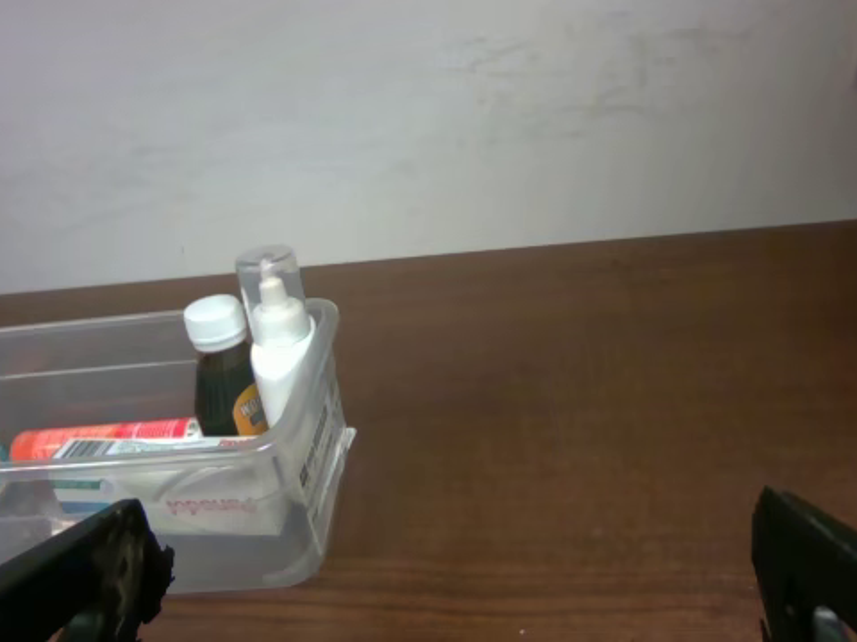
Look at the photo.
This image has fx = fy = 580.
> How far is the bottle at pixel (281, 320) from where the picture was taken? I need it in mm.
299
> Approach-axis distance from fingertips to the container at pixel (99, 371), please. I need it in mm.
247
> Does the bottle at pixel (281, 320) lie left or right of the jaws?
left
> How far to the side of the end effector does the container at pixel (99, 371) lie? I need it in mm. Use signs: + is right.
-212
